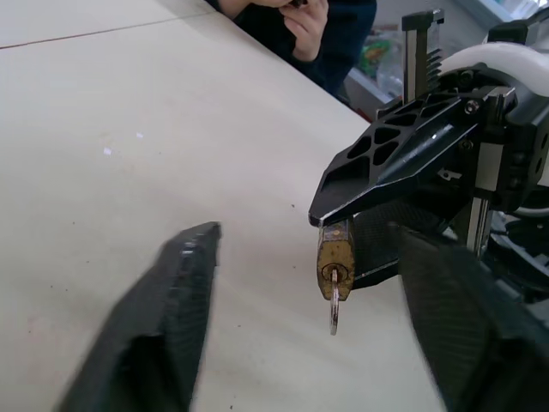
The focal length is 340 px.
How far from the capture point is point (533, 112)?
0.361 feet

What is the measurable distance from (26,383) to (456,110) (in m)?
0.17

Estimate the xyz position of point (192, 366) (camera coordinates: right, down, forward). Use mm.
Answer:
(-18, 34, 72)

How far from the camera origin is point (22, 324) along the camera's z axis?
0.390 feet

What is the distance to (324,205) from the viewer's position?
9.8 cm

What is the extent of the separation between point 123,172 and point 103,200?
3.0 cm

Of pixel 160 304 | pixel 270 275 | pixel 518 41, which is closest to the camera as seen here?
pixel 160 304

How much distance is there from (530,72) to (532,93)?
1.1cm

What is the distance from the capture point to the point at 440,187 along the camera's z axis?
0.14 metres

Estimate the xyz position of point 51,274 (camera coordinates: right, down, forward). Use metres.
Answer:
(-0.091, 0.027, 0.136)

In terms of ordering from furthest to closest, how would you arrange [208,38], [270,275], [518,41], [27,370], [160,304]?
[208,38] > [270,275] > [518,41] > [27,370] > [160,304]

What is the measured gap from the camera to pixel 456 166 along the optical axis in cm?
13.0

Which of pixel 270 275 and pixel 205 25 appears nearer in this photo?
pixel 270 275

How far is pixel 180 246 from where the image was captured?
8.2 centimetres

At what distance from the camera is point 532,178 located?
4.65 inches

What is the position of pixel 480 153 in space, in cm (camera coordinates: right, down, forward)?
(7.4, -1.9, 12.0)

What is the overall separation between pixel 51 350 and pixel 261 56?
1.827ft

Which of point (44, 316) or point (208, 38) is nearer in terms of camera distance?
point (44, 316)

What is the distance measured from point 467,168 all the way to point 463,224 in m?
0.03

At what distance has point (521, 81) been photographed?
0.12m

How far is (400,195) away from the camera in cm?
10.0

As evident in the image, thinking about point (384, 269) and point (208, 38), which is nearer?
point (384, 269)

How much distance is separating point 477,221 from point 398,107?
55 millimetres
